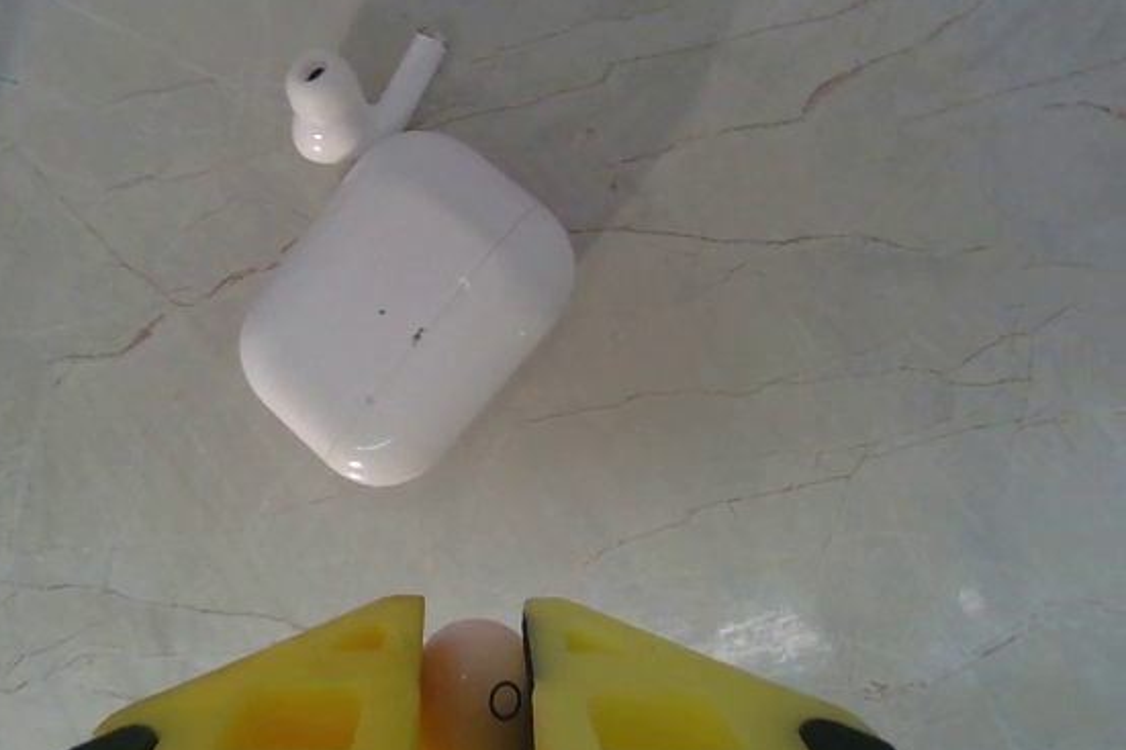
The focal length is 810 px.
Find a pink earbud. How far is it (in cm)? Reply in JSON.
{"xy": [477, 736], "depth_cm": 8.7}
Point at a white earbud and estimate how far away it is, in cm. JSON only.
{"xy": [354, 97], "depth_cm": 14.1}
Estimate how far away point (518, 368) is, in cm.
15.2
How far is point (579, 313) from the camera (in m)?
0.15
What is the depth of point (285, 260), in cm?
14.6
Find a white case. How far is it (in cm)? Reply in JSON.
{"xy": [407, 307], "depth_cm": 13.3}
